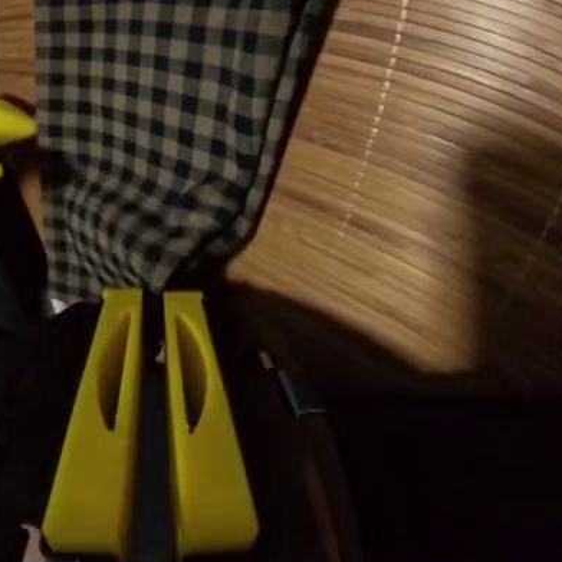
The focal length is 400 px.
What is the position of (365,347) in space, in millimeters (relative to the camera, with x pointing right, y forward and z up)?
(30, 139, -22)

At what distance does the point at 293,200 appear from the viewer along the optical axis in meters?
0.136

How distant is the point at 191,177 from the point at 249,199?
2.4 cm

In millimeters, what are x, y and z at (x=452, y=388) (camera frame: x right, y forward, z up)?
(57, 127, -33)

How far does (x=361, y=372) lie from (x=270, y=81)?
0.100 meters

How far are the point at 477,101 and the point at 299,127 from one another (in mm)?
54

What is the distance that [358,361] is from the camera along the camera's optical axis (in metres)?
0.142

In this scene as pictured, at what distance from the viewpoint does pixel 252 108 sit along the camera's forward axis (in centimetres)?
12.0

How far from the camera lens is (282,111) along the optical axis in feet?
0.397

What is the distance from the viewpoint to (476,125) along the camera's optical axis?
0.332ft

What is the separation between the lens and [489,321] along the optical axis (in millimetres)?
115

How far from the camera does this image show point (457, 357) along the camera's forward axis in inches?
4.85

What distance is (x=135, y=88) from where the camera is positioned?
0.139 metres

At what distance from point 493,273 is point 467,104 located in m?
0.045

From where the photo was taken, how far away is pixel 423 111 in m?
0.107

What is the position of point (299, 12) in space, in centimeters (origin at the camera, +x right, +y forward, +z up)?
(1.0, 10.6, 7.8)
